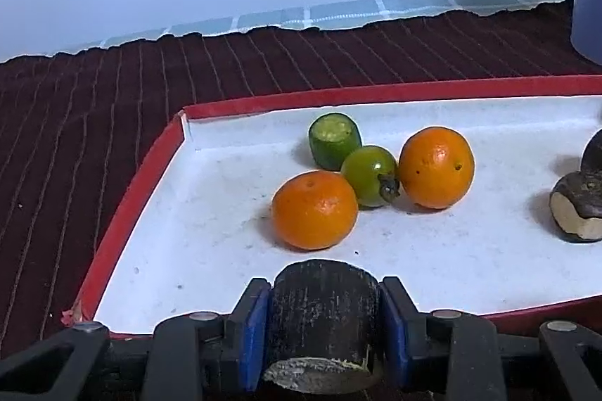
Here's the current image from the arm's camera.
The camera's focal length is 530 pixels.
Hey, how wide's the orange fruit near x=315, y=206? Tell me briefly.
1.7 inches wide.
Measure how far the orange fruit near x=315, y=206 and the shallow red-rimmed tray near x=186, y=241 are from each other. Tell me briefly.
Close to 3.2 inches.
